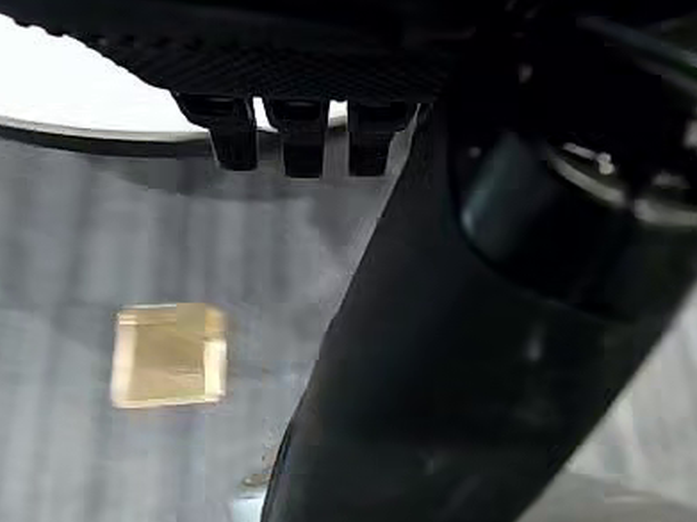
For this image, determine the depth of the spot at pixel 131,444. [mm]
~642 millimetres
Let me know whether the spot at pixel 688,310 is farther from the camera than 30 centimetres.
yep
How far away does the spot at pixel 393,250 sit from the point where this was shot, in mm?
~68 millimetres
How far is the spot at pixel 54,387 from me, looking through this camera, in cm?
~65.8 centimetres
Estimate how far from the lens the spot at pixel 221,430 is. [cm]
~65.2 centimetres
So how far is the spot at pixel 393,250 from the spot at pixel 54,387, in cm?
~70.8 centimetres
